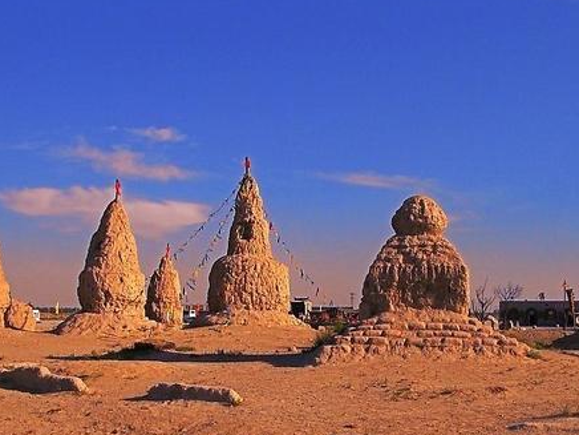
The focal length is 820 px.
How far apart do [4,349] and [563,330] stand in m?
23.5

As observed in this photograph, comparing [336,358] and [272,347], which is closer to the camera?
[336,358]

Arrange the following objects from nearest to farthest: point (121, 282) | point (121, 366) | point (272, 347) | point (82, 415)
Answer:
point (82, 415)
point (121, 366)
point (272, 347)
point (121, 282)

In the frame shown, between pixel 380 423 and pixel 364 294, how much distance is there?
6.69 metres

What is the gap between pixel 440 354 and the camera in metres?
14.0

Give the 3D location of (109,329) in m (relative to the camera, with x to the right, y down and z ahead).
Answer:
(-5.13, 3.18, 23.22)

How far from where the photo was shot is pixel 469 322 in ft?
48.6

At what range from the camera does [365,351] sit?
557 inches

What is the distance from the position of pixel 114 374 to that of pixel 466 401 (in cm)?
580

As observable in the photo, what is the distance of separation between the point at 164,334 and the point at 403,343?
397 inches

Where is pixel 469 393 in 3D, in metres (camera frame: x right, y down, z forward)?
(2.40, 2.34, 10.92)

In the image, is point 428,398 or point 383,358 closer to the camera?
point 428,398

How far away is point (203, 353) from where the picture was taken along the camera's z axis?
18.2 m

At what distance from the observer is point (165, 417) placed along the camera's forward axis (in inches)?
366

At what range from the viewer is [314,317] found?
44.5 metres

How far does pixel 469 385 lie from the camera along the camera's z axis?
38.7ft

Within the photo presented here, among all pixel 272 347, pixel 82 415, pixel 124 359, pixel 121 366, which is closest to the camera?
pixel 82 415

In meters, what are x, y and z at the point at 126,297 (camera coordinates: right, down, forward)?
(-4.74, 2.33, 23.76)

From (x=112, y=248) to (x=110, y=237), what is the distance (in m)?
0.37

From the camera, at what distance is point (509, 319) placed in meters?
51.0

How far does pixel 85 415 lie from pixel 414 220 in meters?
8.30

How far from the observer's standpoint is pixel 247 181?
26.7 m

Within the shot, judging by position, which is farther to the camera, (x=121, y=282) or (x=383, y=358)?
(x=121, y=282)
